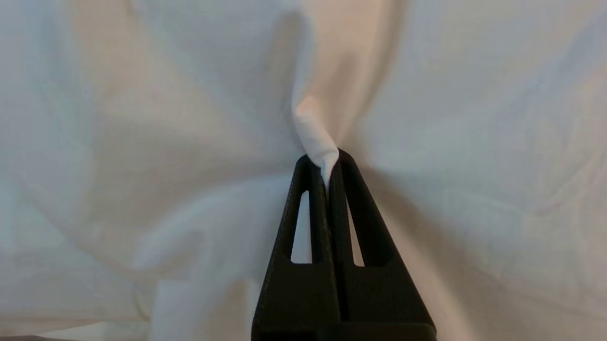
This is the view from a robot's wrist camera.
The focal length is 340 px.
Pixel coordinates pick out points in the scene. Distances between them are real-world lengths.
The straight-line distance between the spot at (x=526, y=226) and the spot at (x=481, y=242) is 0.018 meters.
Measured from the camera, the spot at (x=166, y=244) is 0.161 meters away.
In camera coordinates, the spot at (x=481, y=242) has a depth of 0.146 meters.
